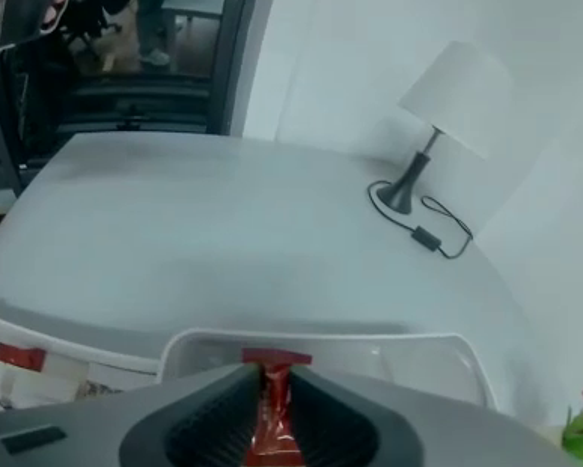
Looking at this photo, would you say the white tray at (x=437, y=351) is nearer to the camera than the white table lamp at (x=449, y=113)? Yes.
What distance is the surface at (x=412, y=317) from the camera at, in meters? 0.288 meters.
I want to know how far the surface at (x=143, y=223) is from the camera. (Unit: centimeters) 27.0 centimeters.
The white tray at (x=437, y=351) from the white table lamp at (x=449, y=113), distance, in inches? 14.9 inches.
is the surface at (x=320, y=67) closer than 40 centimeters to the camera No.
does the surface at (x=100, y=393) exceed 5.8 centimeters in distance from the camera Yes.
